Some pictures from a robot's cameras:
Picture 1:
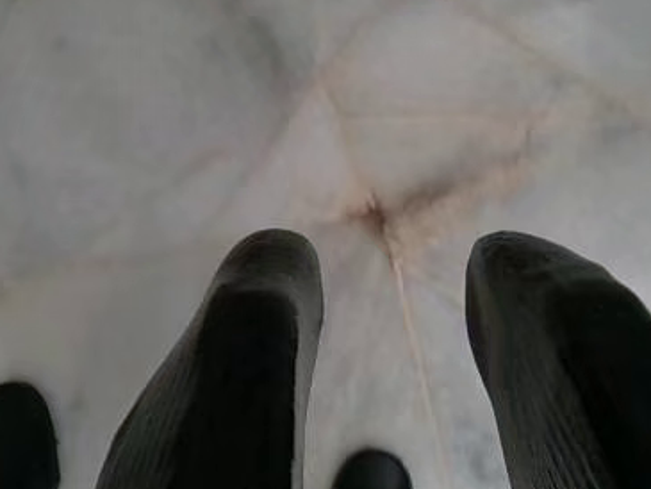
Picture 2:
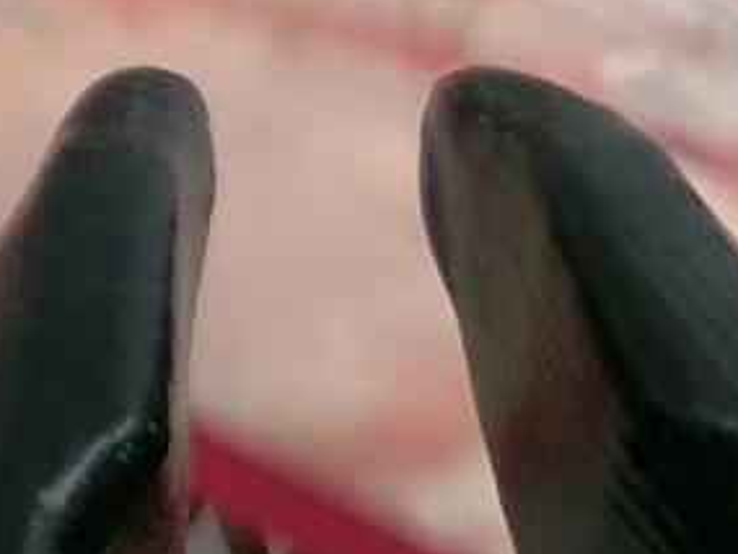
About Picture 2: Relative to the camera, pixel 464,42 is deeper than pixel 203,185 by 180 mm.
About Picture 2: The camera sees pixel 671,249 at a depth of 70 mm.
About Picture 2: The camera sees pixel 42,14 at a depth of 228 mm.
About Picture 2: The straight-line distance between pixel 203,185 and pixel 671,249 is 36 mm.
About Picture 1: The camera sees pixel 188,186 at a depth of 669 mm.
